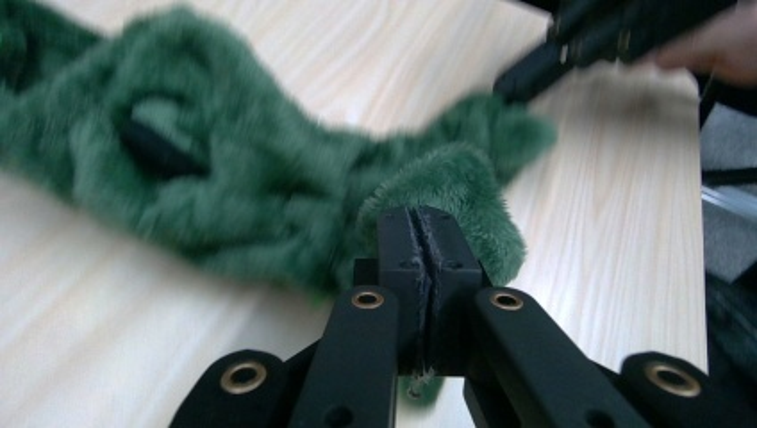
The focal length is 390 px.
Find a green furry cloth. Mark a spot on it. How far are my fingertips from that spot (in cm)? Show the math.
Where the fingertips would meet: at (411, 239), depth ≈ 11.4 cm
Green furry cloth: at (266, 214), depth ≈ 18.0 cm
Forward = object depth − fingertip depth = 18.0 − 11.4 = 6.6 cm
Right of the fingertips ≈ -6.1 cm
Down from the fingertips ≈ -0.7 cm
Distance = √(forward² + right² + down²) = √(6.6² + (-6.1)² + (-0.7)²) = 9.0 cm
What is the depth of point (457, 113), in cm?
22.9
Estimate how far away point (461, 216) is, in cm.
15.6
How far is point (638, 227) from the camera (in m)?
0.24
